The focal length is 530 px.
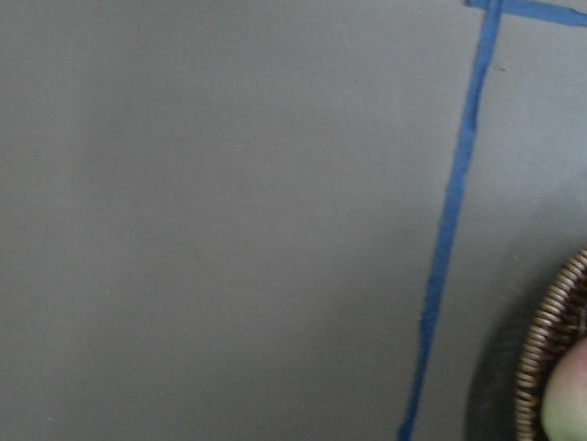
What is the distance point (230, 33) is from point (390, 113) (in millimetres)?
102

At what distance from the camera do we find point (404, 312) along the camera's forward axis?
30.6cm

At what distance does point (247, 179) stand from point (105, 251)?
0.303 feet

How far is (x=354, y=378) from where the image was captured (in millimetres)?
308

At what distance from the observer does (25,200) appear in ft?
0.993

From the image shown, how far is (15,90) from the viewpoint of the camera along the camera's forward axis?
0.298m

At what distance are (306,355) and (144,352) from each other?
0.095 m

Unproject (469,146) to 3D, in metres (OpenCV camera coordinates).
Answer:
(0.101, -0.042, 0.304)

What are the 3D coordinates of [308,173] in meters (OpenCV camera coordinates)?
(0.009, -0.027, 0.306)

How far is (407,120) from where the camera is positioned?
30.2 cm

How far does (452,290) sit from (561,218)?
0.076m

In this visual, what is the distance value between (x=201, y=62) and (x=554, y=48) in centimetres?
20.3

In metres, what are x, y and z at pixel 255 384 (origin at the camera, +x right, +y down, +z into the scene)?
(-0.023, 0.096, 0.310)

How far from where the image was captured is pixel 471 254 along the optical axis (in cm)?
30.6

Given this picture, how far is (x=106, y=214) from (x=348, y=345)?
16.0 cm

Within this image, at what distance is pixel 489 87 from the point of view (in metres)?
0.305

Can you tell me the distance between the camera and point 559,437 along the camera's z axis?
271 millimetres

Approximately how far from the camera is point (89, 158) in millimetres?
304
